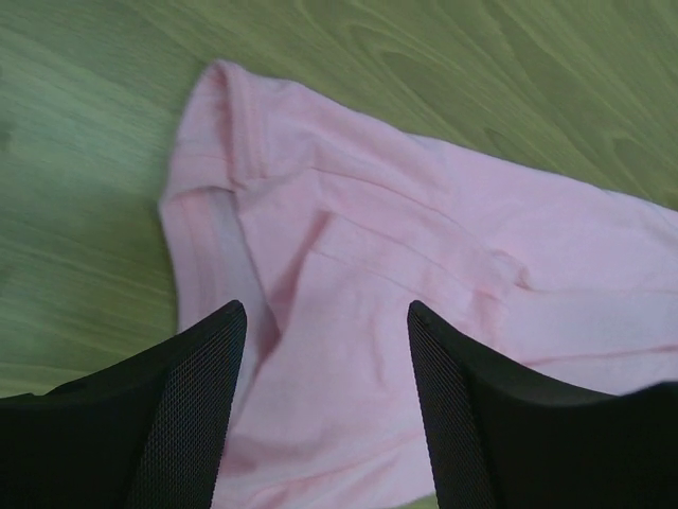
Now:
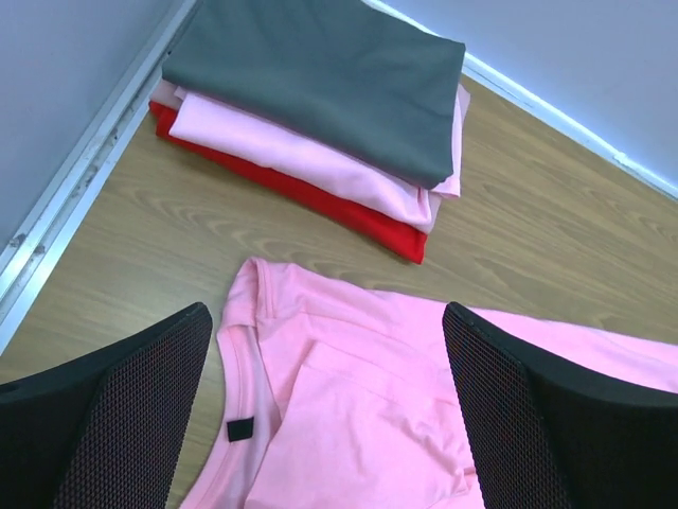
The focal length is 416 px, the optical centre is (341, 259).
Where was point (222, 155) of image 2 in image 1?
out of view
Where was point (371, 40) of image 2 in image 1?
out of view
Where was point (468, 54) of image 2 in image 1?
out of view
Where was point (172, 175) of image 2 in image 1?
out of view
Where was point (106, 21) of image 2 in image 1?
out of view
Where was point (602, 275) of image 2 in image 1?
[633, 77]
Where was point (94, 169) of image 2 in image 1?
out of view
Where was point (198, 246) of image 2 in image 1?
out of view
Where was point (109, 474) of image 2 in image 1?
on the gripper
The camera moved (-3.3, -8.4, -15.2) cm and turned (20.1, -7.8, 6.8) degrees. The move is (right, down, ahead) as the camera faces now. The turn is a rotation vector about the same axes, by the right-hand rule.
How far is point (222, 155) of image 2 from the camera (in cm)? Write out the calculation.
Same point in image 1: out of view, so can't triangulate
Depth: about 36.2 cm
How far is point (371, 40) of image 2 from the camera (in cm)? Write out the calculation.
Same point in image 1: out of view, so can't triangulate
Depth: about 38.9 cm
